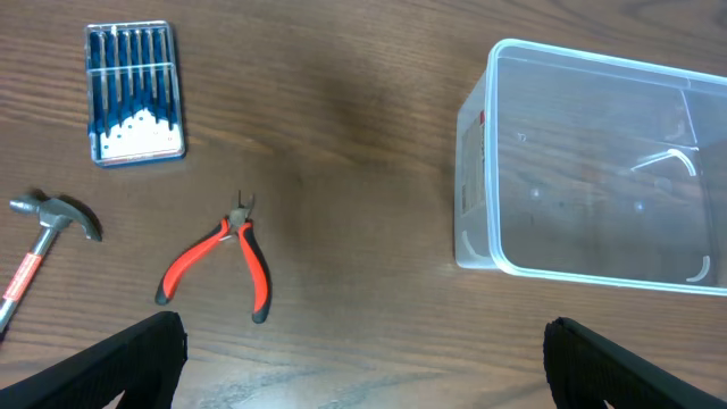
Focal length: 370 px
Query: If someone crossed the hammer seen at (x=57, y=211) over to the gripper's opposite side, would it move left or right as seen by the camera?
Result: right
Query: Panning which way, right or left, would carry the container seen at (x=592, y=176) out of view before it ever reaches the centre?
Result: left
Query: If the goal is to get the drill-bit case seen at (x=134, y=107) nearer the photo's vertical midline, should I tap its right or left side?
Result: left
